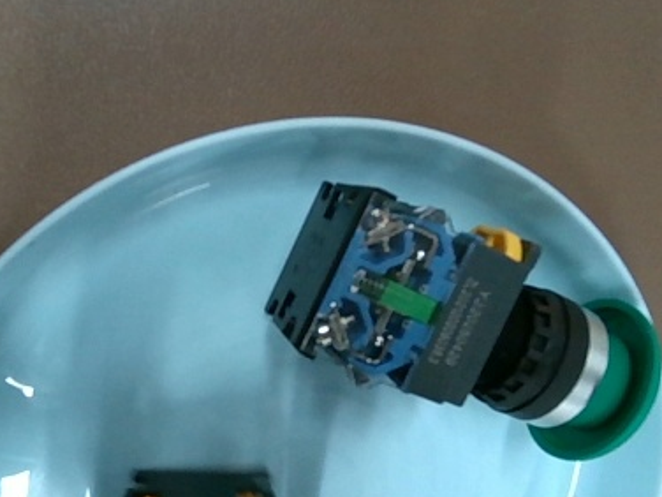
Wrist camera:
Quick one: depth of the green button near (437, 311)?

Around 13.2 cm

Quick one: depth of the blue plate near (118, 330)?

Around 14.3 cm

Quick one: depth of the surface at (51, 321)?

Around 13.6 cm

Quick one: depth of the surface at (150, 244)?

Around 14.0 cm

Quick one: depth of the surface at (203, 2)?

Around 14.1 cm

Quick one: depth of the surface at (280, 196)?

Around 14.6 cm

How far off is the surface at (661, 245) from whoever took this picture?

Around 18.9 cm

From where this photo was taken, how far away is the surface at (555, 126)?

Around 17.2 cm

